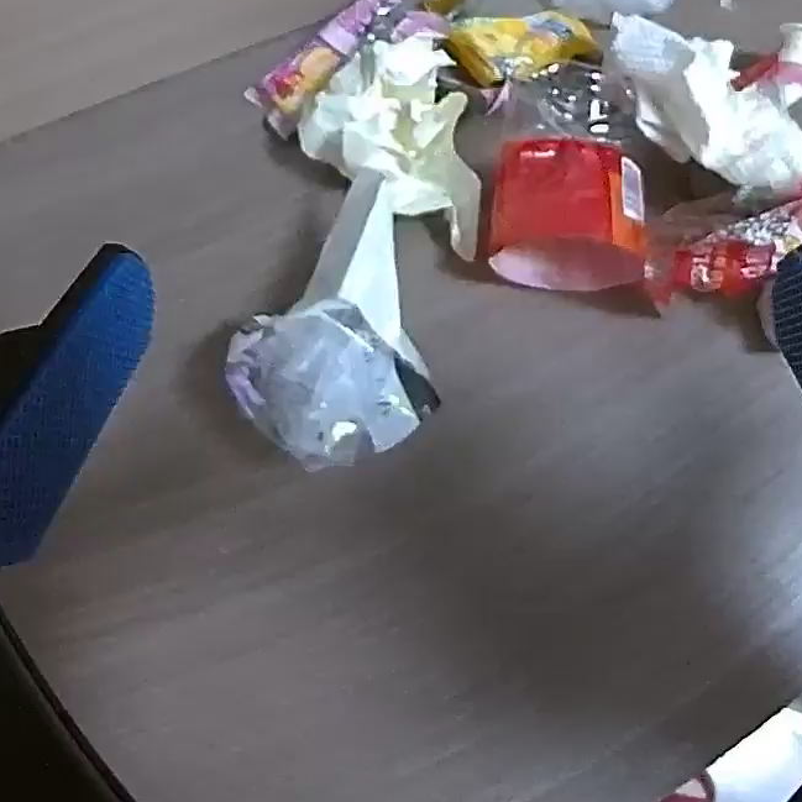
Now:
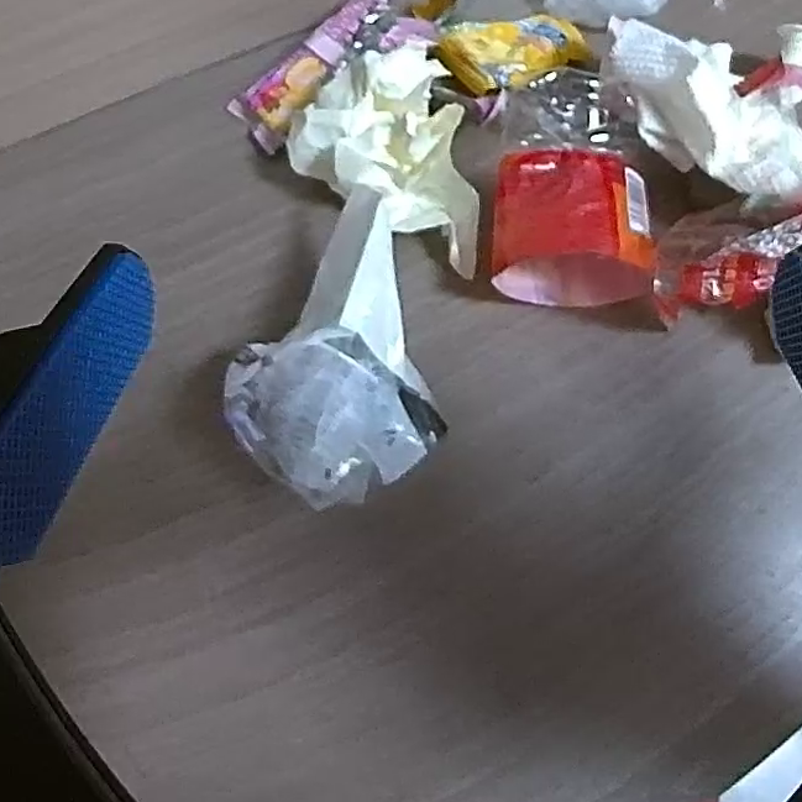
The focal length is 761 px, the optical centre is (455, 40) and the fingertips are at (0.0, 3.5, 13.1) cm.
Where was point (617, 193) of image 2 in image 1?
[612, 181]
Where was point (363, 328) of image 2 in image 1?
[361, 302]
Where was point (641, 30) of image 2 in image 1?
[643, 25]
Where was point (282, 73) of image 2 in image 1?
[297, 62]
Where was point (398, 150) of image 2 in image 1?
[403, 135]
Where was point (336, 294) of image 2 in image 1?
[337, 271]
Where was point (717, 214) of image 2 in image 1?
[710, 203]
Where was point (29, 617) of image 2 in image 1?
[32, 594]
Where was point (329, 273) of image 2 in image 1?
[332, 252]
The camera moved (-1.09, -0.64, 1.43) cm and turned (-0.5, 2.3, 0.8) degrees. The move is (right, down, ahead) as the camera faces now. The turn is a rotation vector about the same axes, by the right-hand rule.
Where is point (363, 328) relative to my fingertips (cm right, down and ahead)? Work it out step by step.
In image 1: (361, 302)
Lens distortion: too large to triangulate
Depth by eye ≈ 25.5 cm
Right of the camera ≈ -3.3 cm
Down from the camera ≈ 10.2 cm
Offset = (right, down, depth) - fingertips = (-3.3, 10.2, 25.5) - (0.0, 3.5, 13.1) = (-3.3, 6.7, 12.4) cm
Would closing now pinch that exact spot? no
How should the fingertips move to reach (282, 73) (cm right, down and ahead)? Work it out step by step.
In image 1: (297, 62)
Lens distortion: too large to triangulate
Depth by eye ≈ 38.0 cm
Right of the camera ≈ -8.8 cm
Down from the camera ≈ 1.7 cm
Offset = (right, down, depth) - fingertips = (-8.8, 1.7, 38.0) - (0.0, 3.5, 13.1) = (-8.8, -1.8, 24.9) cm
Would closing now pinch that exact spot? no
